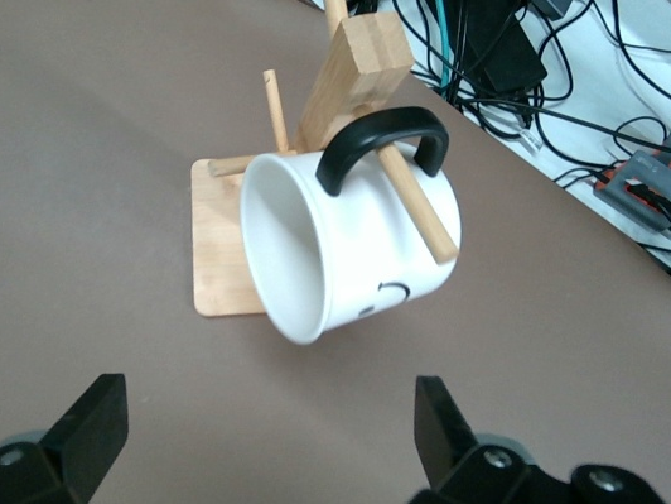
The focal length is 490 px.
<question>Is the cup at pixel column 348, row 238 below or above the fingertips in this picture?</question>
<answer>above</answer>
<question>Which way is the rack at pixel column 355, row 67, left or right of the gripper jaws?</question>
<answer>right</answer>
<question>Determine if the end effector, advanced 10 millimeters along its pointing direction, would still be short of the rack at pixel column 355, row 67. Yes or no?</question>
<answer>yes</answer>
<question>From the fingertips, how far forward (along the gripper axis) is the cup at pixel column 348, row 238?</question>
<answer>53 millimeters</answer>
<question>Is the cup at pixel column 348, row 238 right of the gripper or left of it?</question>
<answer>right</answer>
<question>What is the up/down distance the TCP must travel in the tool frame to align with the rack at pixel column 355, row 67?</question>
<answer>118 millimeters up</answer>
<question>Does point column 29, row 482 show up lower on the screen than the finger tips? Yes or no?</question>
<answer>yes</answer>
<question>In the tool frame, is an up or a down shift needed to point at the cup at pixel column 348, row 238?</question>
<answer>up</answer>
